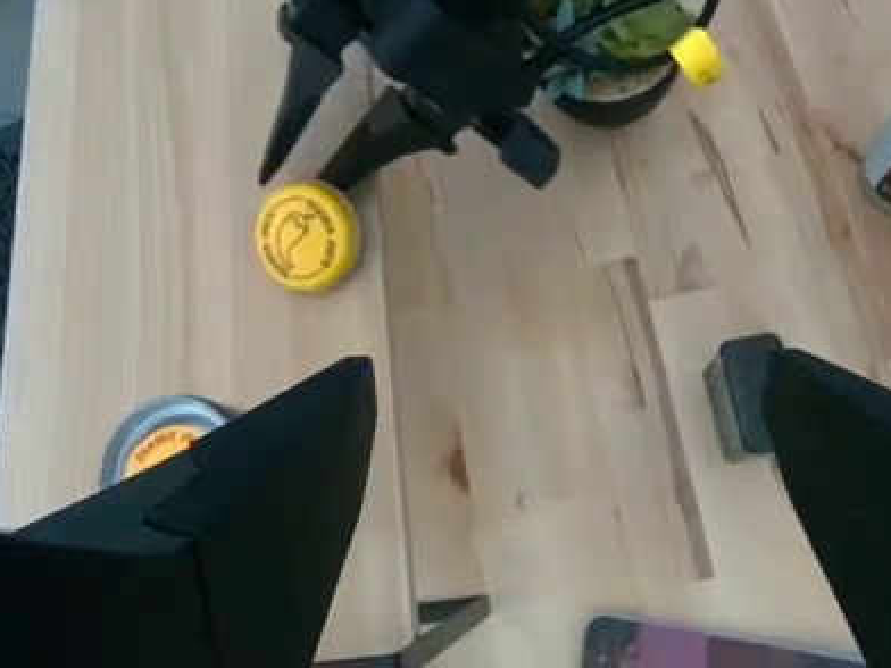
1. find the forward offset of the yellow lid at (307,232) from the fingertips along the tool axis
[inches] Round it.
9 inches ahead.
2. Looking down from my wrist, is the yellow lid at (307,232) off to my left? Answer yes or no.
yes
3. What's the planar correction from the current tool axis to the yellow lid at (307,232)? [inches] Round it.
Go 4 inches left and 2 inches down.
